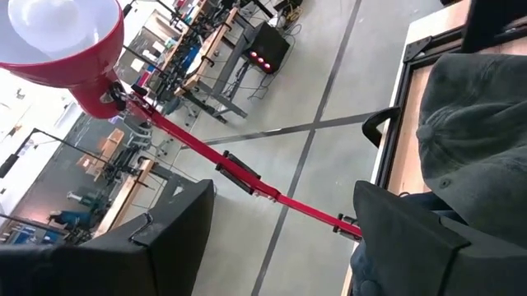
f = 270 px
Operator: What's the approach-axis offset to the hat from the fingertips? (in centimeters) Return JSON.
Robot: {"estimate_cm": 14}
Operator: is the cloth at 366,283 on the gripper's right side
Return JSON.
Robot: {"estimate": true}
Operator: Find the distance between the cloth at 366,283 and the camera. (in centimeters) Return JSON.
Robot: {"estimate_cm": 20}
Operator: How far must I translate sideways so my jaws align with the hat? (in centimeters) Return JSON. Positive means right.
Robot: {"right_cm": 18}
